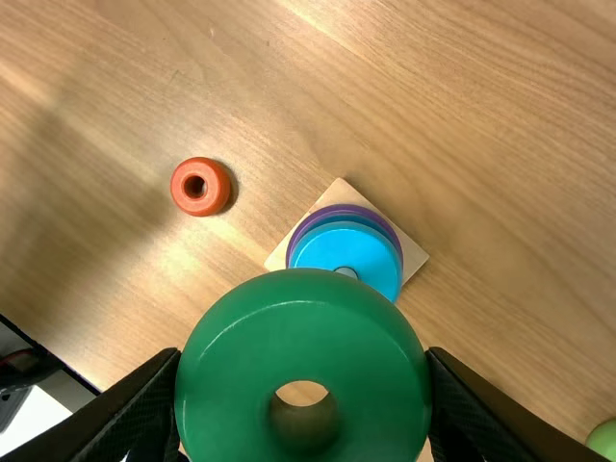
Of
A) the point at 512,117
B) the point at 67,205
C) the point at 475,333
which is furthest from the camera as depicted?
the point at 67,205

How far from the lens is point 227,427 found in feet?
0.253

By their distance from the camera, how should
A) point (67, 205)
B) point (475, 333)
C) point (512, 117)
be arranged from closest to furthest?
1. point (512, 117)
2. point (475, 333)
3. point (67, 205)

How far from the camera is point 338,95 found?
27.0 cm

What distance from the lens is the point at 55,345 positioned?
1.047ft

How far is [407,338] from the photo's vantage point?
0.078 metres

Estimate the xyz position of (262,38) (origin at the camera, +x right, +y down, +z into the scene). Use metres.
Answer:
(-0.029, -0.142, 0.271)

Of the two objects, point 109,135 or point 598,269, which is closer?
point 598,269

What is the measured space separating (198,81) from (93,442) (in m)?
0.271

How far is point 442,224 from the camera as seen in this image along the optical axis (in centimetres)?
27.2

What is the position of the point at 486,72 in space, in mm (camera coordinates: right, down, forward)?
(128, -111, 256)

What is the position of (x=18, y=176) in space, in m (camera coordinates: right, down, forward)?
(-0.234, -0.047, 0.306)

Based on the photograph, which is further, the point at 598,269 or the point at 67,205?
the point at 67,205

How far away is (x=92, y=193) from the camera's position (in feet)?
0.985

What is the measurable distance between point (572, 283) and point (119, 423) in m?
0.303

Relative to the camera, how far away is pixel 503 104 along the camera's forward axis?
0.257 meters

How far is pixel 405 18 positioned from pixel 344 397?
0.266m

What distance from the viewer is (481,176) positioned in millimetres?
265

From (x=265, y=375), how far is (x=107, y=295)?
280mm

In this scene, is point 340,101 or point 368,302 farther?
point 340,101

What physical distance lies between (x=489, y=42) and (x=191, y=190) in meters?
0.234

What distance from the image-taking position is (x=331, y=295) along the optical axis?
3.01 inches

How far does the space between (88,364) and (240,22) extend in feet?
0.999
